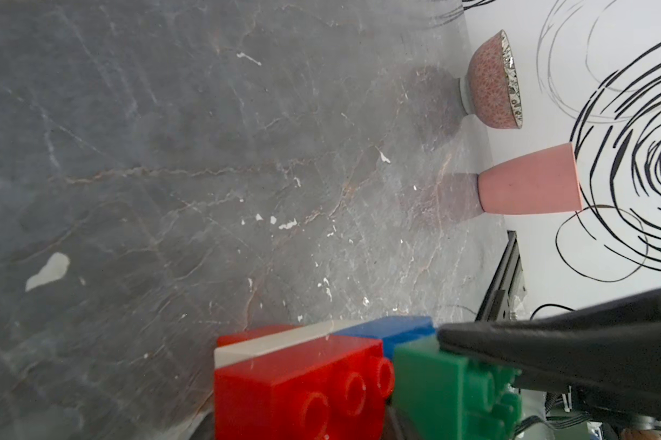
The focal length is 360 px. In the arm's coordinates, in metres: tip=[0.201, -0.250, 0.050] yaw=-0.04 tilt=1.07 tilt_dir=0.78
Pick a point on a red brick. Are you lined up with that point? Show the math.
Red brick: at (291, 411)
Going straight down, the gripper lands at: (300, 422)
Offset right in the picture ~ -0.021 m
Offset up in the picture ~ 0.009 m
Picture right, in the arm's axes = (cos(yaw), sin(yaw)) = (cos(-0.04), sin(-0.04)) = (0.999, -0.040)
Picture up, in the arm's axes = (-sin(yaw), cos(yaw)) = (0.040, 0.999)
Move = offset right * picture right + offset up * picture up = -0.021 * (0.999, -0.040) + 0.009 * (0.040, 0.999) = (-0.021, 0.010) m
Goal = tip + move = (0.201, -0.250) + (-0.021, 0.010) = (0.180, -0.240) m
Length of the move = sqrt((-0.021)**2 + 0.010**2) = 0.023 m
Lined up (within 0.02 m)? 0.023 >= 0.02, so no
